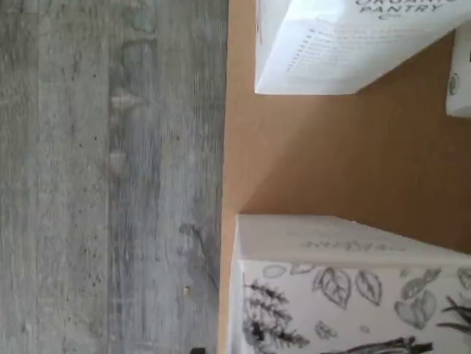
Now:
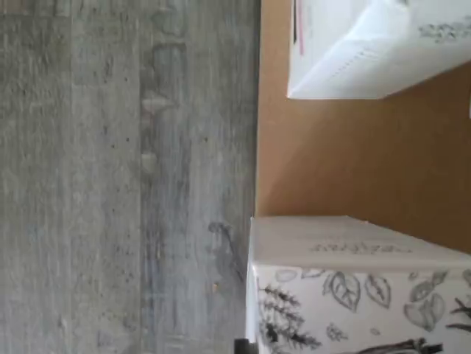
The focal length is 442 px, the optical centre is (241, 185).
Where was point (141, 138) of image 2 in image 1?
[110, 136]
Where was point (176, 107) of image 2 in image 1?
[147, 104]
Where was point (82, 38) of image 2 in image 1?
[50, 34]
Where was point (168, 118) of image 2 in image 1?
[138, 116]
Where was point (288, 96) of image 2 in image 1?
[255, 91]
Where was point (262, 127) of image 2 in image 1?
[229, 123]
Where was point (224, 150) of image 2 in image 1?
[195, 150]
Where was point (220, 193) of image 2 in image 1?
[192, 194]
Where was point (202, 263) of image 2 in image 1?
[173, 266]
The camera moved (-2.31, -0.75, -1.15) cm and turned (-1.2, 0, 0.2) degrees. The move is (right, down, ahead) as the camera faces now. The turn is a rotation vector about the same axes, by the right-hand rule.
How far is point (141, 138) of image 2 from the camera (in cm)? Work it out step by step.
Match in image 1: (110, 136)
Lens distortion: small
Corrected for the turn = (110, 136) rotated by (1.2, 0, -0.2) degrees = (109, 127)
Parallax in x = 109 - 141 = -32 px
Pixels from centre = 109 - 241 = -132 px
Depth = (focal length * move right - pixels from centre * move ahead) / parallax = (442 * (-2.31) - (-132) * (-1.15)) / (-32) = (-1021.02 - 151.8) / (-32) = -1172.82 / (-32) = 36.7 cm
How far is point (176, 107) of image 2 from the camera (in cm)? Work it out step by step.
Match in image 1: (147, 104)
Lens distortion: small
Corrected for the turn = (147, 104) rotated by (1.2, 0, -0.2) degrees = (146, 95)
Parallax in x = 146 - 176 = -30 px
Pixels from centre = 146 - 241 = -95 px
Depth = (focal length * move right - pixels from centre * move ahead) / parallax = (442 * (-2.31) - (-95) * (-1.15)) / (-30) = (-1021.02 - 109.25) / (-30) = -1130.27 / (-30) = 37.7 cm
